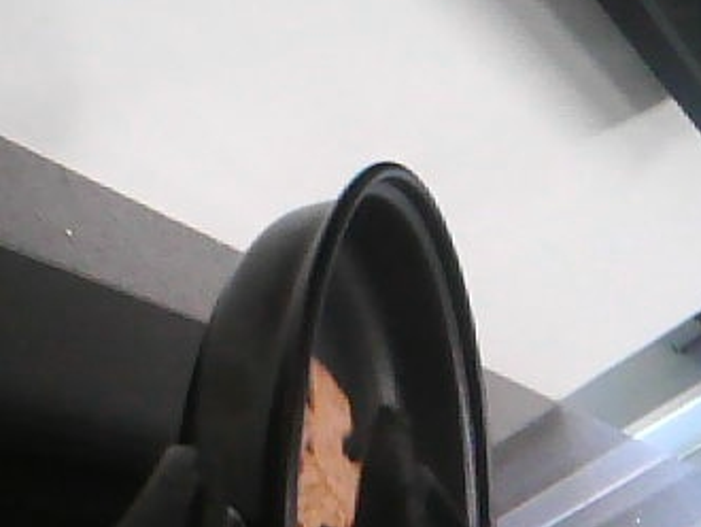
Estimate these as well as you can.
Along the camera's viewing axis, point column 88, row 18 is 57.5 centimetres out.
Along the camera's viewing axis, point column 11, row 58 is 57.9 centimetres out.
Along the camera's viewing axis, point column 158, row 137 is 66.8 centimetres out.
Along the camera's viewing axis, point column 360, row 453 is 25.4 centimetres out.
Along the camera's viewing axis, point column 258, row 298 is 17.2 centimetres out.
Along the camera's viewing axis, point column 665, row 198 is 95.1 centimetres out.
